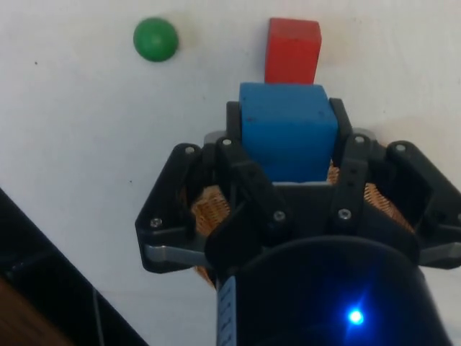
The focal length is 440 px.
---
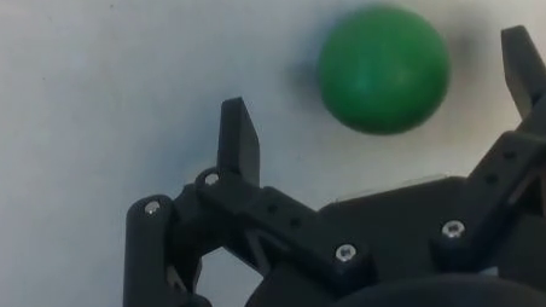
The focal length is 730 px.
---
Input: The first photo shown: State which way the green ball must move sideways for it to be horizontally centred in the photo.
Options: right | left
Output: right
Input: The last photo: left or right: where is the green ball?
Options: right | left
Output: right
